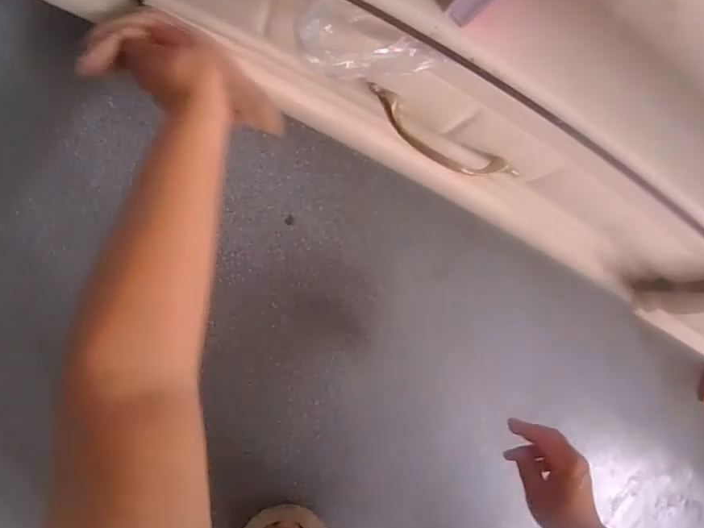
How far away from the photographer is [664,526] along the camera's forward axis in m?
0.667

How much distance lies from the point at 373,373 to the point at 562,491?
0.246 m

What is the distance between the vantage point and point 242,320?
521 millimetres

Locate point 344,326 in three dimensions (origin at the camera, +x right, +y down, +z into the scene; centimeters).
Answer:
(-0.9, 6.8, 54.2)

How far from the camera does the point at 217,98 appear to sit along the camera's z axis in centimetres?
35.4

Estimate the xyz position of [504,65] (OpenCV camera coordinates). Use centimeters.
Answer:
(8.1, -10.8, 24.5)

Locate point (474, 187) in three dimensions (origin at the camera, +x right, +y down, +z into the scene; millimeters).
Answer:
(107, -67, 428)

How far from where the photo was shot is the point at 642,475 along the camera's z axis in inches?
25.30

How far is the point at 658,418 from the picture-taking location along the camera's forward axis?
640 mm

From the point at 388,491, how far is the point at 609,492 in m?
0.360

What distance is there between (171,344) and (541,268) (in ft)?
1.501

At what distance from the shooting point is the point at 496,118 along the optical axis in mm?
311

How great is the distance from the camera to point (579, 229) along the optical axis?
16.10 inches

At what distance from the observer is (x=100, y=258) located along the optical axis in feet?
0.900

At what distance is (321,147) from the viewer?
1.715 feet
